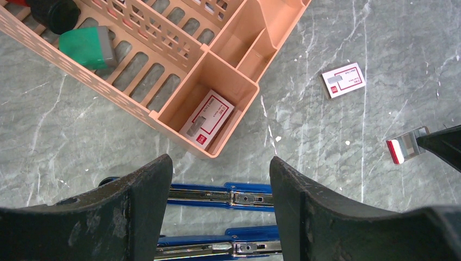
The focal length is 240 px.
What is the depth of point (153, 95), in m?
0.288
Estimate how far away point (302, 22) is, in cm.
35.9
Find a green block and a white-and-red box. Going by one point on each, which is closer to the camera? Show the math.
Green block: at (85, 45), depth ≈ 25.5 cm
White-and-red box: at (205, 122), depth ≈ 28.5 cm
Compare the depths: 25.5 < 28.5
Closer to the camera: green block
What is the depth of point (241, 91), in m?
0.258
